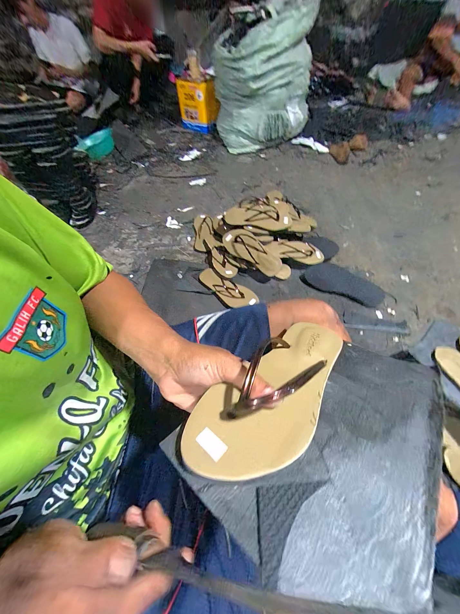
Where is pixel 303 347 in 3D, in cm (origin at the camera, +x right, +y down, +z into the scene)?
(9.2, 5.0, 26.9)

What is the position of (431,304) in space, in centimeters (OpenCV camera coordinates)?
(64.2, -0.8, 68.7)

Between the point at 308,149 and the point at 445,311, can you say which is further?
the point at 308,149

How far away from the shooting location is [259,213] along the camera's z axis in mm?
750

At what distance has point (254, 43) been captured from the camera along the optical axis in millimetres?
927

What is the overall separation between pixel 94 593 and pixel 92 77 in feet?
8.09

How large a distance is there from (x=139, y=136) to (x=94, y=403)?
180.9 cm

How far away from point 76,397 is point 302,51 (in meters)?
1.46

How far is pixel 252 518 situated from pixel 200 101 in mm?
1761

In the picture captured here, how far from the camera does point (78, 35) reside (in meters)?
1.46

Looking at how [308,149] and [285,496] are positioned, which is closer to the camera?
[285,496]

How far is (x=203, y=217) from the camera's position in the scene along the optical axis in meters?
0.96

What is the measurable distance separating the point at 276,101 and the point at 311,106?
9.34 inches

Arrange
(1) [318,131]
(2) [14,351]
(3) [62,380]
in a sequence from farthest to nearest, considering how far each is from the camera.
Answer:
(1) [318,131], (3) [62,380], (2) [14,351]

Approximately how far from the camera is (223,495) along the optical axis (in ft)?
0.51

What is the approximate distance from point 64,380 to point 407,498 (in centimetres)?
33.1

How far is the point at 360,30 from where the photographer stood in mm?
1431

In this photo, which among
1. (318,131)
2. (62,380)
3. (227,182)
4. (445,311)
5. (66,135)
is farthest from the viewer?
(318,131)

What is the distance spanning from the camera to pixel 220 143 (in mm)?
1372

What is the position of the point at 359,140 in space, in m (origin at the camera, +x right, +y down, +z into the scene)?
(0.789, -1.012, 1.315)

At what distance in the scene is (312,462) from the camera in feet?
0.57

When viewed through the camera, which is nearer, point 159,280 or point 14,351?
point 14,351

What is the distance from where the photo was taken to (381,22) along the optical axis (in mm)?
1436
